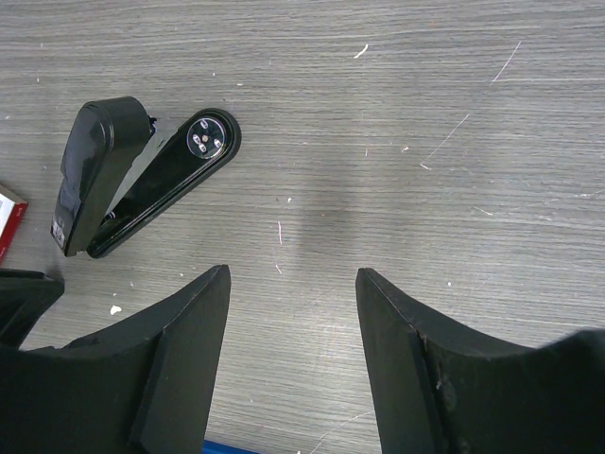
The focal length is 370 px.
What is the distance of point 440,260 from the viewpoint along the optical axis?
0.824 ft

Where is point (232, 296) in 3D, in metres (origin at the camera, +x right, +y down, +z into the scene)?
(-0.050, 0.049, 0.282)

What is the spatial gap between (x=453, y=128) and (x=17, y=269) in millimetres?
366

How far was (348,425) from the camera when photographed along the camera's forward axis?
0.272 meters

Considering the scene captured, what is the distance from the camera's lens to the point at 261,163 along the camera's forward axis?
0.270 m

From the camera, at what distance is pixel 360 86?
253 mm

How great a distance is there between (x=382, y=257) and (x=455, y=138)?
0.304ft

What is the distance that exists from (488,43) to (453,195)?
0.324 feet

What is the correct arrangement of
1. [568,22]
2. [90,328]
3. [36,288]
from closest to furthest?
[568,22], [36,288], [90,328]

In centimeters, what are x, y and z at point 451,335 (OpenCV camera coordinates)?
(3.3, 2.2, 7.9)

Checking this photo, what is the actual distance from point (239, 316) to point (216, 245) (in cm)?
5.7

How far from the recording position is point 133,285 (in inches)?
11.69

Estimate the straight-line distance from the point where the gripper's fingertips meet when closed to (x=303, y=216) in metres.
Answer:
0.121

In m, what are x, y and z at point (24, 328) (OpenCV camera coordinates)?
(-0.204, 0.073, 0.274)

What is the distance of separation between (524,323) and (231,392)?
0.217 meters

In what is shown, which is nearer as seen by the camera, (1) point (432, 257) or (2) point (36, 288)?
(1) point (432, 257)

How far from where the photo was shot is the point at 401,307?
0.321 feet

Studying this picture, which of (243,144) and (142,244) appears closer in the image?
(243,144)

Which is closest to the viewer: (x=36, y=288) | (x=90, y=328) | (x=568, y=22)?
(x=568, y=22)

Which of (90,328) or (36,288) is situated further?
(90,328)

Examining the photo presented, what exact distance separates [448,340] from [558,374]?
0.035 m

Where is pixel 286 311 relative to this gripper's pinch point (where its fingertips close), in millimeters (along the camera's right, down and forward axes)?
(-6, 41, 125)

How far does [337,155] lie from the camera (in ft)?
0.850

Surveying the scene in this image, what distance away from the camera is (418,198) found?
251 mm

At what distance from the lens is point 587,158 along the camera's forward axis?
0.230 meters

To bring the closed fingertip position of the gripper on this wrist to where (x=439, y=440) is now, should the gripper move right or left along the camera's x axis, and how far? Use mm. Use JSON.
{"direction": "right", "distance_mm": 29}

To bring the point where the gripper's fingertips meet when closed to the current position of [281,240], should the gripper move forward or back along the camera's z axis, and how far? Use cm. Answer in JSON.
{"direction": "forward", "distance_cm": 12.2}
